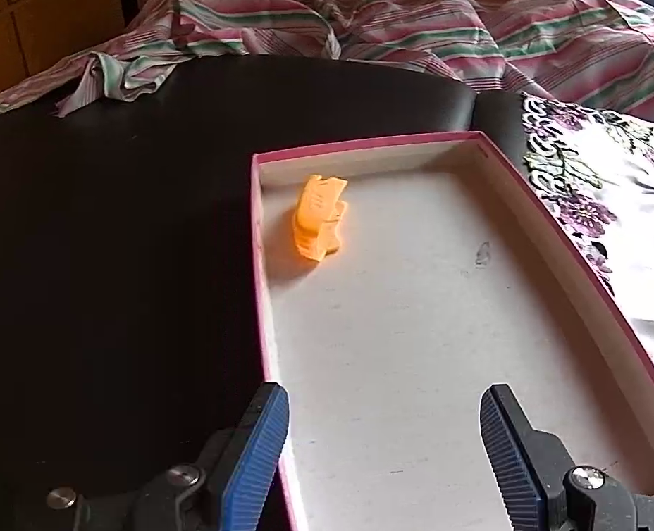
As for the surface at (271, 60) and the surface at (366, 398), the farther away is the surface at (271, 60).
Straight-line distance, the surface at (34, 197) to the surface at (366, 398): 15.3 inches.
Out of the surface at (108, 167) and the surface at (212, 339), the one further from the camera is the surface at (108, 167).
